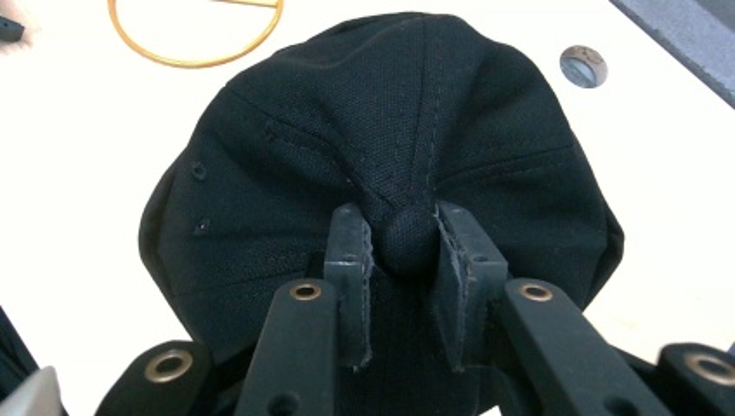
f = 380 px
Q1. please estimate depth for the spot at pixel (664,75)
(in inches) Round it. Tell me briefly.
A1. 15 inches or so.

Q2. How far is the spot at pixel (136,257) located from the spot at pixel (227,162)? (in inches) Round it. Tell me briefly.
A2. Close to 8 inches.

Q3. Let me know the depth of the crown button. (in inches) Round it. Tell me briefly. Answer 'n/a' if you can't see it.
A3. The depth is 4 inches.

